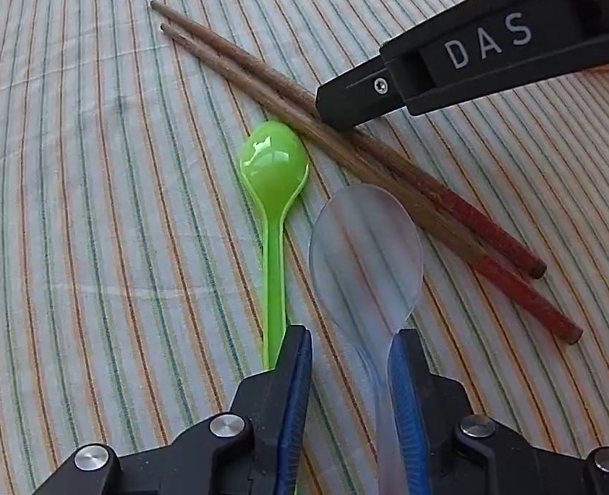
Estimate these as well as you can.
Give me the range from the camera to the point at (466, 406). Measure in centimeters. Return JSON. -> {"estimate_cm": 8.6}
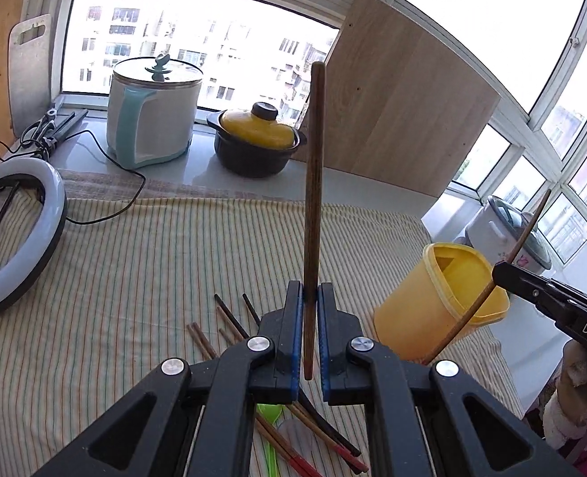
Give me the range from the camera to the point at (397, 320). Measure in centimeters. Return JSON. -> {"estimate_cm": 31.5}
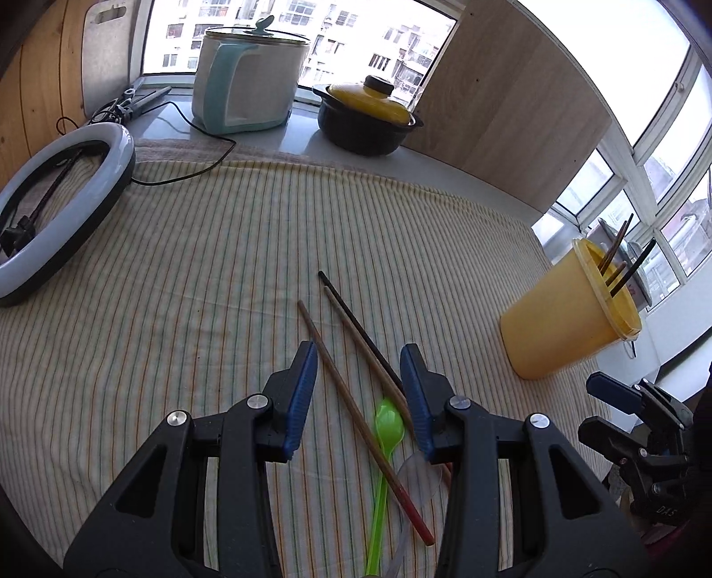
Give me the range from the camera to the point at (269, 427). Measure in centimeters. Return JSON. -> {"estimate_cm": 7.1}
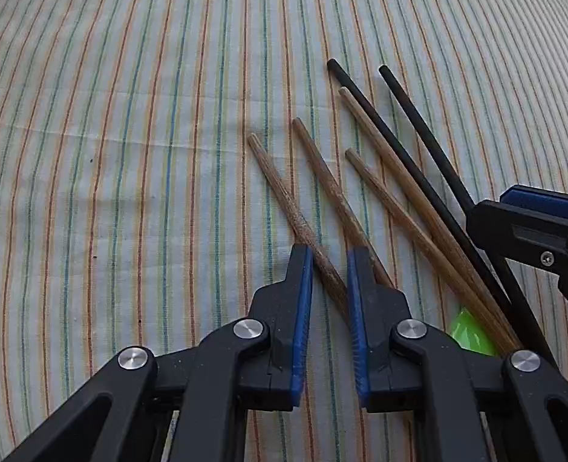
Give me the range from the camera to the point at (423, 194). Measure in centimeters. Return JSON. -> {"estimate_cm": 14.0}
